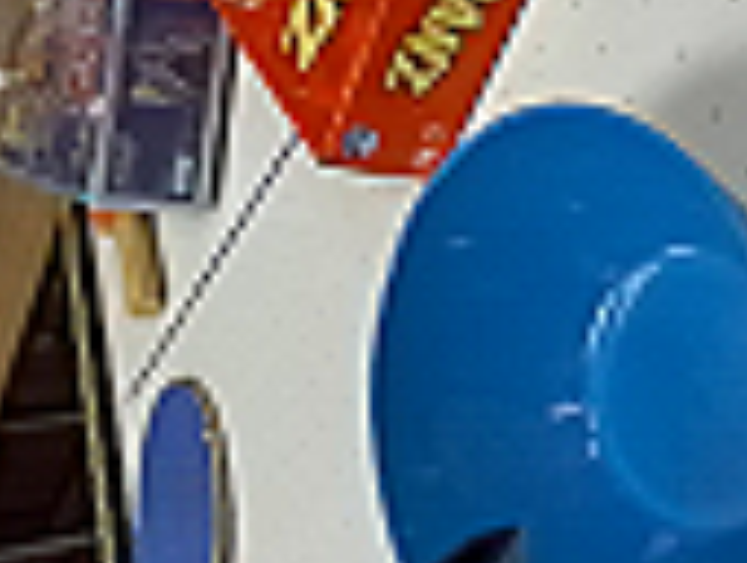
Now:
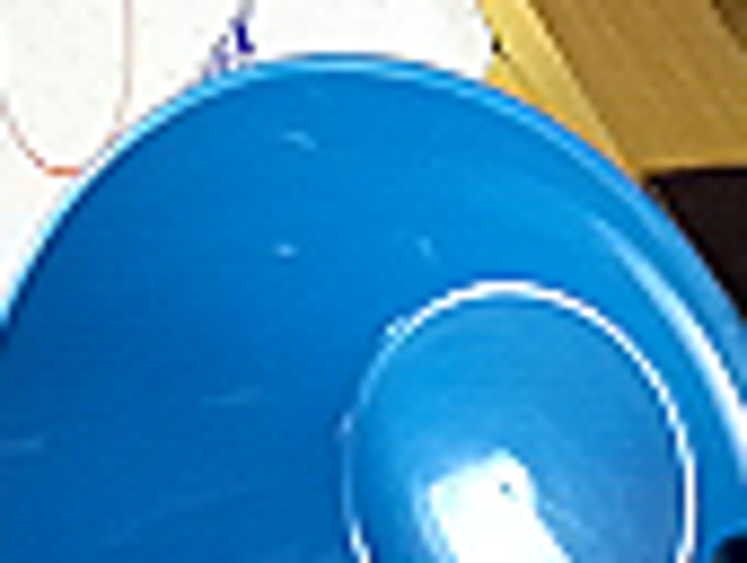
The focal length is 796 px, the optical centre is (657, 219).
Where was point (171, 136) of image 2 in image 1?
moved
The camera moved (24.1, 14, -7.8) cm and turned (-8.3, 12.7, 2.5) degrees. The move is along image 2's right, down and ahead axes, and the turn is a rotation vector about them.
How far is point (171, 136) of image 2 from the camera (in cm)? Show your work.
In image 1: it moved, so can't triangulate
Depth by eye ≈ 13.4 cm
